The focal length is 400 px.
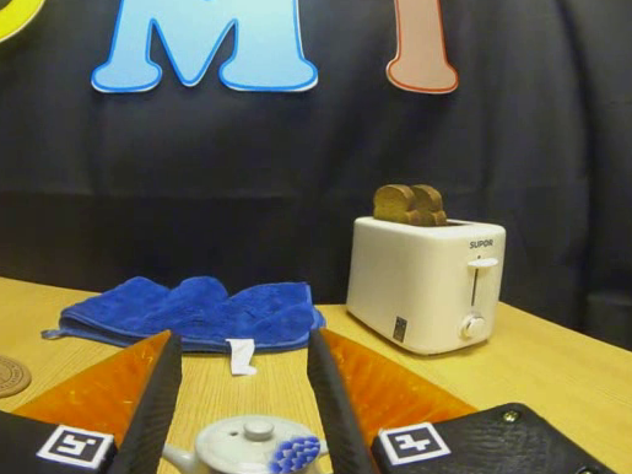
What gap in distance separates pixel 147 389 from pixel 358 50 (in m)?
0.693

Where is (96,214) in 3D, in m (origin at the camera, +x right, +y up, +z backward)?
(-0.353, 0.031, -0.562)

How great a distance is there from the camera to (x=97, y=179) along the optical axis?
55.1 centimetres

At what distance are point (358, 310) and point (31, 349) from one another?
0.432 metres

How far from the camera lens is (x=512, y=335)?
471 mm

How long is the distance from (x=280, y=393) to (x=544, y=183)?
25.17 inches

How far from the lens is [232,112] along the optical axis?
58.7 centimetres

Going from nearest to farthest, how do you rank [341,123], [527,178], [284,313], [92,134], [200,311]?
[200,311] < [284,313] < [92,134] < [341,123] < [527,178]

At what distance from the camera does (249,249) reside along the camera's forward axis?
2.071ft

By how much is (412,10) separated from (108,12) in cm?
60.4

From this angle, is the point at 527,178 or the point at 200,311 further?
the point at 527,178

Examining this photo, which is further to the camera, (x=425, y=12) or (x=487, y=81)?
(x=487, y=81)

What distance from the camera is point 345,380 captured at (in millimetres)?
115

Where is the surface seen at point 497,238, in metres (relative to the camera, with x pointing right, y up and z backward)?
(0.213, -0.011, -0.423)

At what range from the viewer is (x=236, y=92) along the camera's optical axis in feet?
1.916

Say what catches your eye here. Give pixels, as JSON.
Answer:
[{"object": "lidded teapot", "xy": [249, 472]}, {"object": "wooden table", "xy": [551, 387]}]

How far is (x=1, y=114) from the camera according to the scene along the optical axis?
19.13 inches

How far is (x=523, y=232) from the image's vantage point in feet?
2.300
